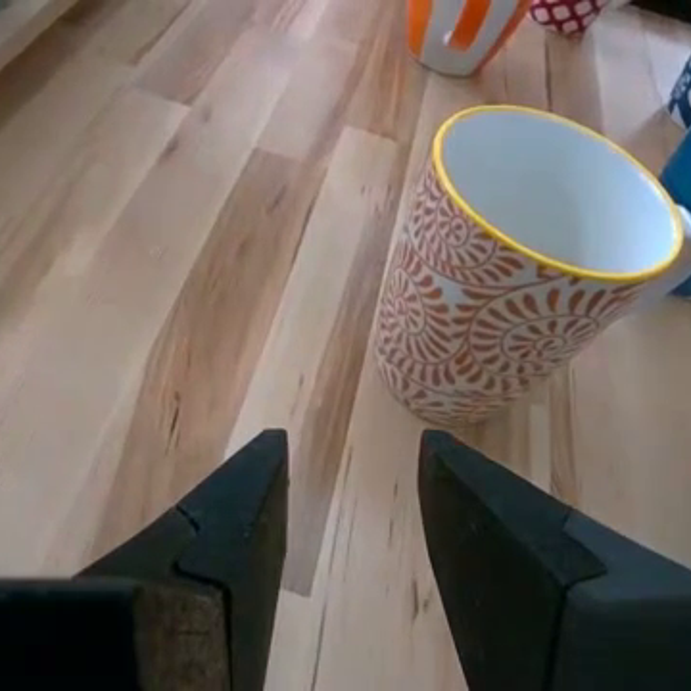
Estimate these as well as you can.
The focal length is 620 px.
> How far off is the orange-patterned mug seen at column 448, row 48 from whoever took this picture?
roughly 41.8 cm
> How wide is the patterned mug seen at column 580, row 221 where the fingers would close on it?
roughly 11.5 cm
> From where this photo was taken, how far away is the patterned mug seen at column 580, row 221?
roughly 23.6 cm
